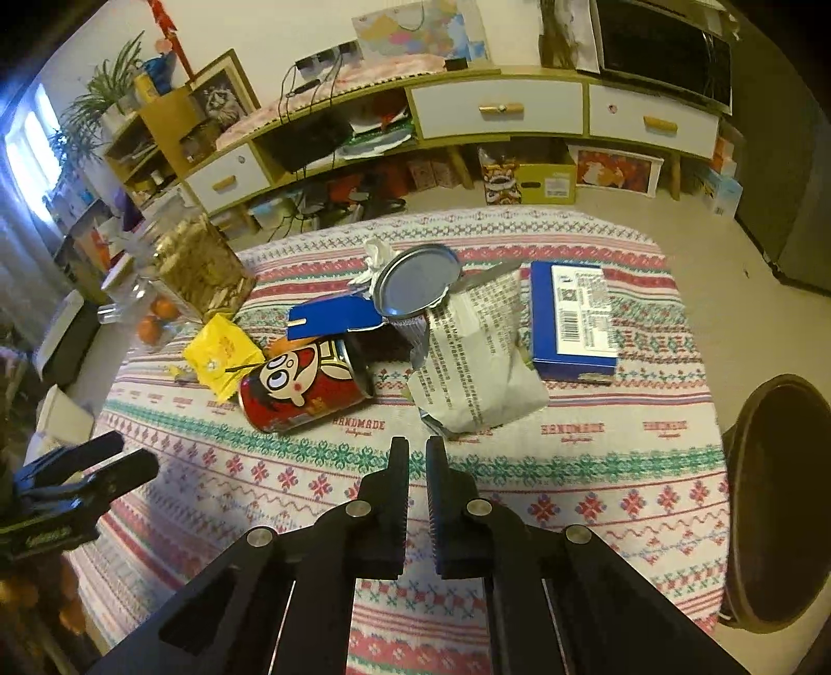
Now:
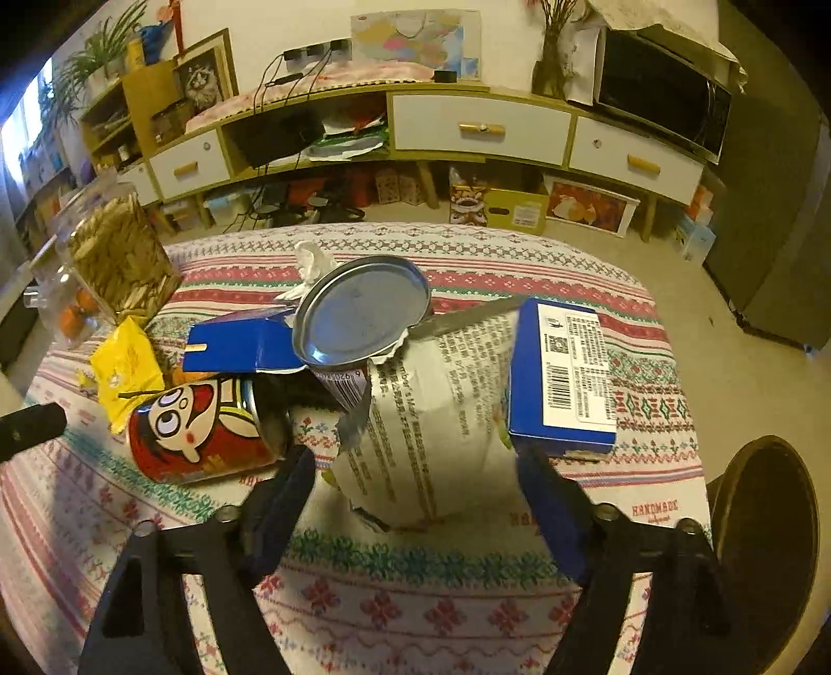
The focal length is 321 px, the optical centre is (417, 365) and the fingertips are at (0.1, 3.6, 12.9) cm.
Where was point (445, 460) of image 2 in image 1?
[482, 372]
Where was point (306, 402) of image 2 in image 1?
[381, 359]
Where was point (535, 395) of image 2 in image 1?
[551, 333]
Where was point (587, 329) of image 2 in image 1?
[592, 281]
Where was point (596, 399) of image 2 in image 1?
[600, 333]
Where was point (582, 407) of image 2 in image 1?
[589, 339]
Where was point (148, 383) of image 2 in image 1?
[249, 359]
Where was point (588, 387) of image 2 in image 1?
[593, 324]
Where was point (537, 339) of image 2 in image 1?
[552, 292]
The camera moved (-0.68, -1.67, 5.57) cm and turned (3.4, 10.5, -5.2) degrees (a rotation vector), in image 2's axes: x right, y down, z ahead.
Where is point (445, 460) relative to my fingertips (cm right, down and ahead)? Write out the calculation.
In image 1: (482, 372)
Lens distortion: small
Without the rotation = (482, 372) rotated by (-3.4, -10.5, 5.2) degrees = (421, 394)
Disparity in y = 394 - 460 = -66 px
Pixels from centre = 394 - 365 = 29 px
Depth = (focal length * move down - pixels from centre * move ahead) / disparity = (321 * (-1.67) - 29 * 5.57) / (-66) = (-536.07 - 161.53) / (-66) = -697.6 / (-66) = 10.6 cm
Right of the camera = (x - centre x) * depth / focal length = (445 - 417) * 10.6 / 321 = 0.9 cm
Down from the camera = (y - centre y) * depth / focal length = (460 - 365) * 10.6 / 321 = 3.1 cm
From the fingertips = (right, down, depth) - fingertips = (0.9, 3.1, 10.6) - (0.1, 3.6, 12.9) = (0.8, -0.5, -2.3) cm
If I closed now, would that point be between the fingertips? yes
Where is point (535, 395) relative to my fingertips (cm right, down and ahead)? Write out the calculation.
In image 1: (551, 333)
Lens distortion: too large to triangulate
Estimated depth ≈ 14.2 cm
Right of the camera ≈ 5.5 cm
Down from the camera ≈ 1.4 cm
From the fingertips = (right, down, depth) - fingertips = (5.5, 1.4, 14.2) - (0.1, 3.6, 12.9) = (5.4, -2.2, 1.3) cm
If I closed now, would that point be between the fingertips? no
